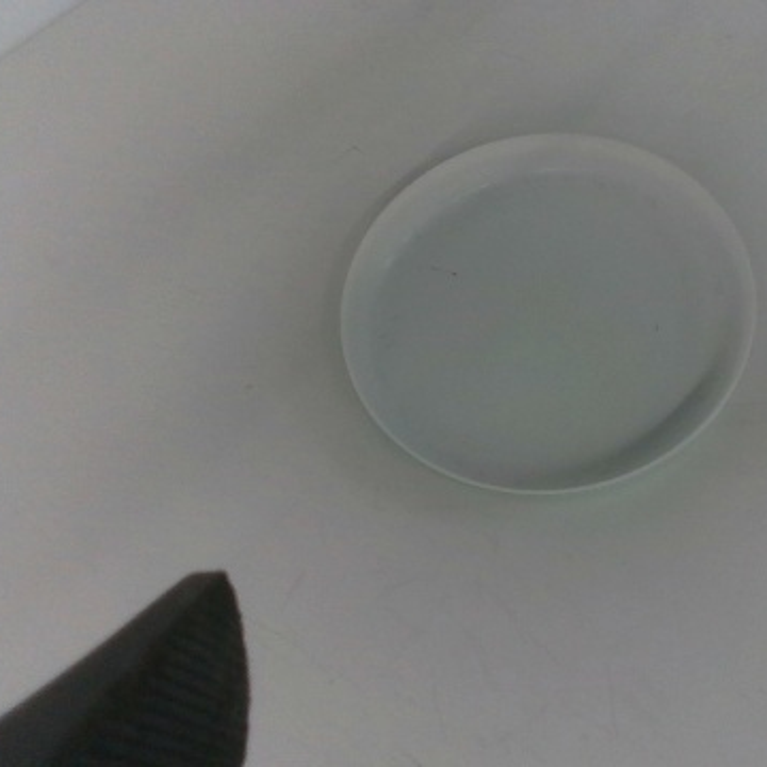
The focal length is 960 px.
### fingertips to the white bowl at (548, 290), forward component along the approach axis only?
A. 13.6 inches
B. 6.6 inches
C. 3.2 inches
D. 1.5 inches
A. 13.6 inches

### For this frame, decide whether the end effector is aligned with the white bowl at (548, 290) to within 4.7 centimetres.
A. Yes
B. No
B. No

